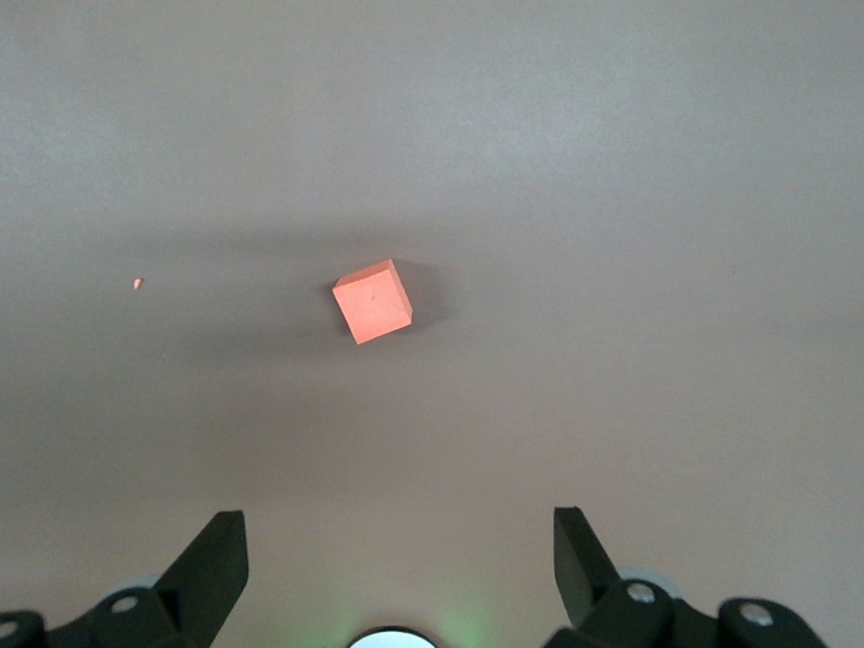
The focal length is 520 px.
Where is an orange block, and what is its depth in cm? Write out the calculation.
Pixel: (370, 296)
Opposite edges: (360, 271), (385, 332)
Size in pixels = √((385 − 360)² + (332 − 271)²) = 66 px
Actual size ≈ 6.7 cm
Distance from the camera = focal length × actual size ÷ size in pixels = 520 × 6.7 ÷ 66 = 52.8 cm
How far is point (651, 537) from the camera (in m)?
0.665
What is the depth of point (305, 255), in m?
0.566
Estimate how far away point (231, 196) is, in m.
0.547
